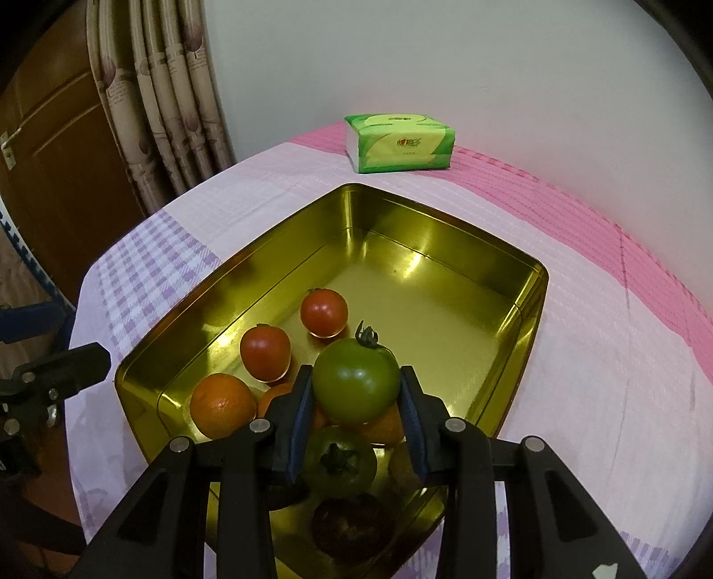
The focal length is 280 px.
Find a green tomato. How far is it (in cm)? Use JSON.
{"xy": [357, 385], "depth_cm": 10.0}
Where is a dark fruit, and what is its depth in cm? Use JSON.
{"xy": [350, 528], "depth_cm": 8.9}
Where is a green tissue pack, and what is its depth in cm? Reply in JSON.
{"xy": [399, 142], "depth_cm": 30.1}
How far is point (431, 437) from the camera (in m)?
0.076
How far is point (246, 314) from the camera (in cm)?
19.7
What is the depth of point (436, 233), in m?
0.207
